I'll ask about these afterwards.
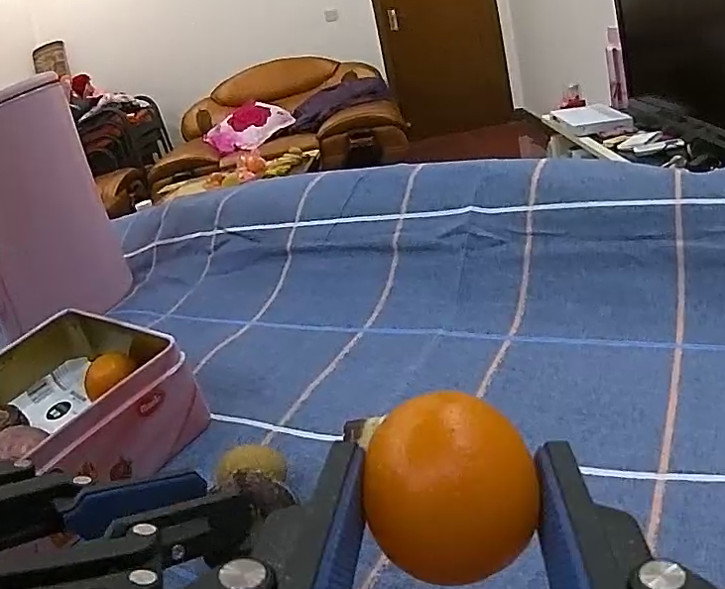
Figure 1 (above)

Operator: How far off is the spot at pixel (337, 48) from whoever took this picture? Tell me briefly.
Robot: 4152 mm from the camera.
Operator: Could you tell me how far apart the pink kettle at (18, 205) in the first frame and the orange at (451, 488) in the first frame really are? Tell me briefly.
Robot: It comes to 476 mm.
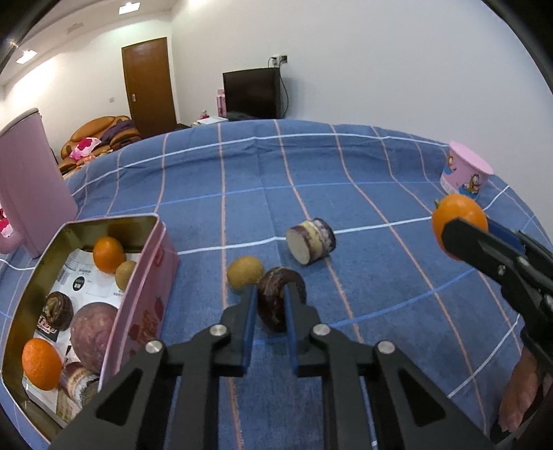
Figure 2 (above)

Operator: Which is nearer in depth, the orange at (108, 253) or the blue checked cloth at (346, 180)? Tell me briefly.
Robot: Pretty sure it's the orange.
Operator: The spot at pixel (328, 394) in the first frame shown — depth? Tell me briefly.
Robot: I'd estimate 311 mm.
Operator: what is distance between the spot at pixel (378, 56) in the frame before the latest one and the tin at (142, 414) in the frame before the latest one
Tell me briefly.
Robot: That's roughly 4309 mm.
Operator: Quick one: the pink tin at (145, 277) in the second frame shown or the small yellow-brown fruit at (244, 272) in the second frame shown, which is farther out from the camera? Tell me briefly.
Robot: the small yellow-brown fruit
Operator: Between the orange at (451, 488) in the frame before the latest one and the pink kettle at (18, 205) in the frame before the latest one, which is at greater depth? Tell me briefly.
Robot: The pink kettle is deeper.
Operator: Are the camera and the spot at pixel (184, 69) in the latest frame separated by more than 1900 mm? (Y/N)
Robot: Y
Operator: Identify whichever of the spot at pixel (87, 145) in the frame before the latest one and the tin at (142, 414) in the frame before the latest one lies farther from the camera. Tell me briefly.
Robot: I'd go with the spot at pixel (87, 145) in the frame before the latest one.
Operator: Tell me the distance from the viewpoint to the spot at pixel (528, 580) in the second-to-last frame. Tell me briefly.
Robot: About 179 mm.
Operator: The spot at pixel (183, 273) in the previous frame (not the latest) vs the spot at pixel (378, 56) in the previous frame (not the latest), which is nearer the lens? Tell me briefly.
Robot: The nearer one is the spot at pixel (183, 273) in the previous frame (not the latest).
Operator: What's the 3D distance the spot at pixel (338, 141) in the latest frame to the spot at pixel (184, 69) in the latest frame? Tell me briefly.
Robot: Somewhere around 3763 mm.
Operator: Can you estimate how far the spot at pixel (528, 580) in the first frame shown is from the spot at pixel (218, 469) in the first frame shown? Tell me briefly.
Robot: Around 135 mm, point to point.
